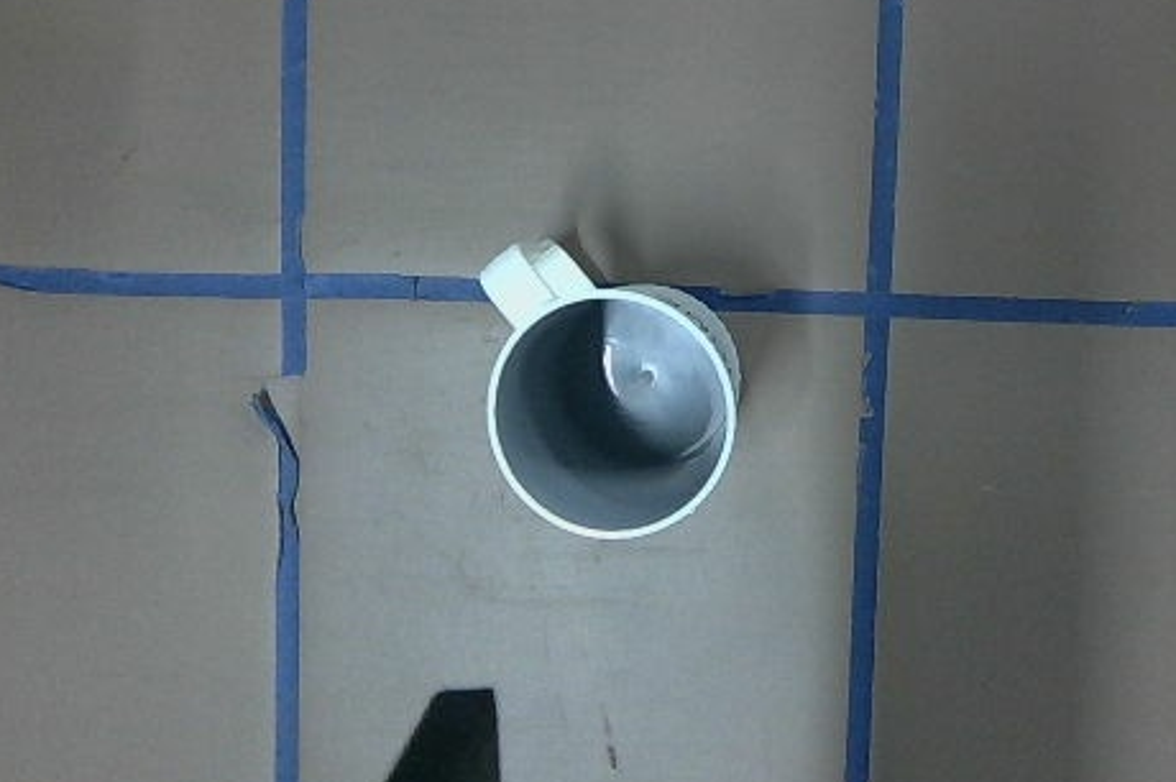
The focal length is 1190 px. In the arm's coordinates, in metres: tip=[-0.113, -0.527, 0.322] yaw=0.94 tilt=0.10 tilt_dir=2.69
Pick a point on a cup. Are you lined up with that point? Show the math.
Cup: at (612, 415)
Spot straight below the gripper: (811, 424)
Offset right in the picture ~ -0.082 m
Offset up in the picture ~ 0.006 m
Picture right, in the arm's axes = (cos(yaw), sin(yaw)) = (cos(0.94), sin(0.94)) = (0.590, 0.808)
Picture up, in the arm's axes = (-sin(yaw), cos(yaw)) = (-0.808, 0.590)
Move = offset right * picture right + offset up * picture up = -0.082 * (0.590, 0.808) + 0.006 * (-0.808, 0.590) = (-0.053, -0.063) m
Target = tip + move = (-0.113, -0.527) + (-0.053, -0.063) = (-0.166, -0.590) m
Length of the move = sqrt((-0.053)**2 + (-0.063)**2) = 0.082 m
Lined up (within 0.02 m)? 0.082 >= 0.02, so no
